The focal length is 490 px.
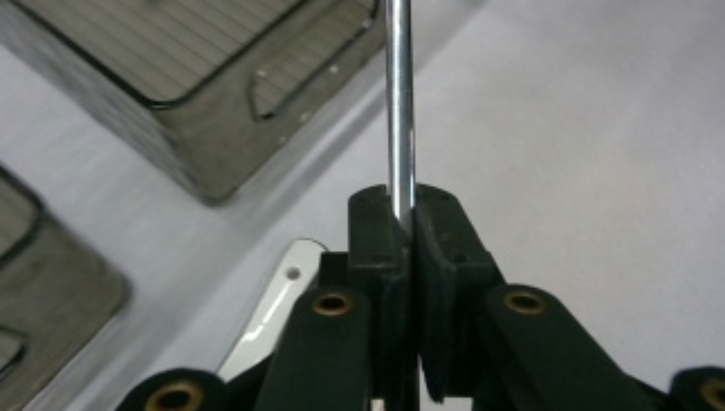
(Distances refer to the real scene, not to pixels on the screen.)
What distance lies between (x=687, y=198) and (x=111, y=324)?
0.876ft

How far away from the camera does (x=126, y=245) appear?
0.214 metres

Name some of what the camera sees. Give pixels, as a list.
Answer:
- thin metal rod (398, 68)

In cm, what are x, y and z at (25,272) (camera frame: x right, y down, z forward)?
(-9.8, 2.0, 14.0)

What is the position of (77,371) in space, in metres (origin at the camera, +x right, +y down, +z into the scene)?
(-0.111, 0.065, 0.190)

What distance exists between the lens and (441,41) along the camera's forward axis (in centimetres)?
27.4

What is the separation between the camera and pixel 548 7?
29.0cm

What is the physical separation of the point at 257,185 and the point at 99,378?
101 mm

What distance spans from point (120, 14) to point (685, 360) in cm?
32.9

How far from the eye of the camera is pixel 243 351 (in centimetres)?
19.6

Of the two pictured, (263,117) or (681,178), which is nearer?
(263,117)

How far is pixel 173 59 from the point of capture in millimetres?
259

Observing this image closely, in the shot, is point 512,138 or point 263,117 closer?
point 263,117

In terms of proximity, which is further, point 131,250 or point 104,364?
point 131,250

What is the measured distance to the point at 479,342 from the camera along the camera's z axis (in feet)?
0.246

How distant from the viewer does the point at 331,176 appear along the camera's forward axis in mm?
233

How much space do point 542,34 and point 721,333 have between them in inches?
6.94

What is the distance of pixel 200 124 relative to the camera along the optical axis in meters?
0.172
